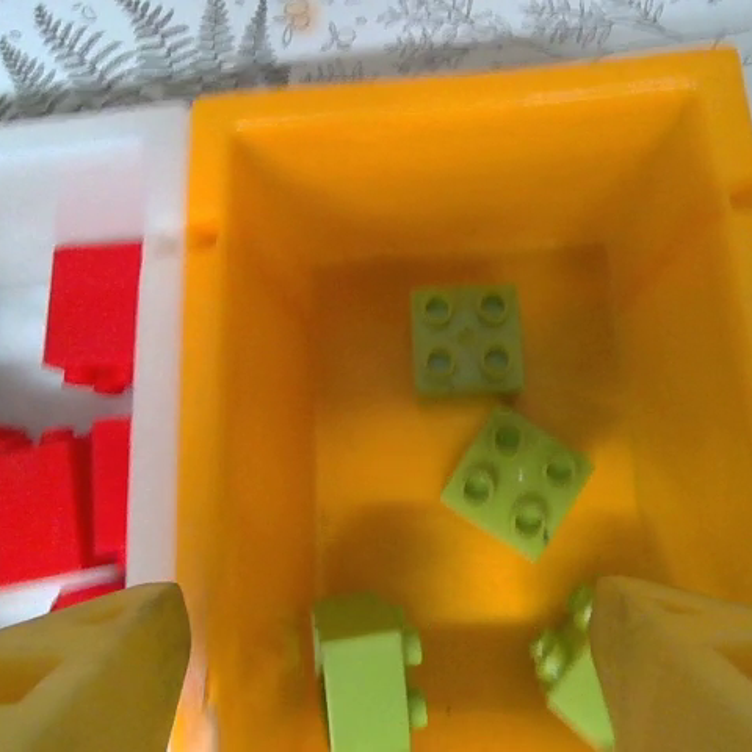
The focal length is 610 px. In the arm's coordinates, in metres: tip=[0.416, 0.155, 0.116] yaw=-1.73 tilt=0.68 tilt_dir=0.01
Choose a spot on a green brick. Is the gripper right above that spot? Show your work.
Green brick: at (368, 677)
Spot straight below the gripper: (429, 565)
Offset right in the picture ~ -0.013 m
Offset up in the picture ~ -0.022 m
Picture right, in the arm's axes = (cos(yaw), sin(yaw)) = (cos(-1.73), sin(-1.73)) = (-0.159, -0.987)
Picture up, in the arm's axes = (-sin(yaw), cos(yaw)) = (0.987, -0.159)
Move = offset right * picture right + offset up * picture up = -0.013 * (-0.159, -0.987) + (-0.022) * (0.987, -0.159) = (-0.020, 0.016) m
Target = tip + move = (0.416, 0.155) + (-0.020, 0.016) = (0.396, 0.171) m
Distance to move = sqrt((-0.020)**2 + 0.016**2) = 0.026 m
Lined up (within 0.02 m)? 0.026 >= 0.02, so no
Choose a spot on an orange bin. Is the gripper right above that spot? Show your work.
Orange bin: at (268, 392)
Spot straight below the gripper: (429, 565)
Offset right in the picture ~ -0.035 m
Offset up in the picture ~ 0.045 m
Picture right, in the arm's axes = (cos(yaw), sin(yaw)) = (cos(-1.73), sin(-1.73)) = (-0.159, -0.987)
Picture up, in the arm's axes = (-sin(yaw), cos(yaw)) = (0.987, -0.159)
Move = offset right * picture right + offset up * picture up = -0.035 * (-0.159, -0.987) + 0.045 * (0.987, -0.159) = (0.050, 0.027) m
Target = tip + move = (0.416, 0.155) + (0.050, 0.027) = (0.466, 0.182) m
Distance to move = sqrt(0.050**2 + 0.027**2) = 0.057 m
Lined up (within 0.02 m)? 0.057 >= 0.02, so no
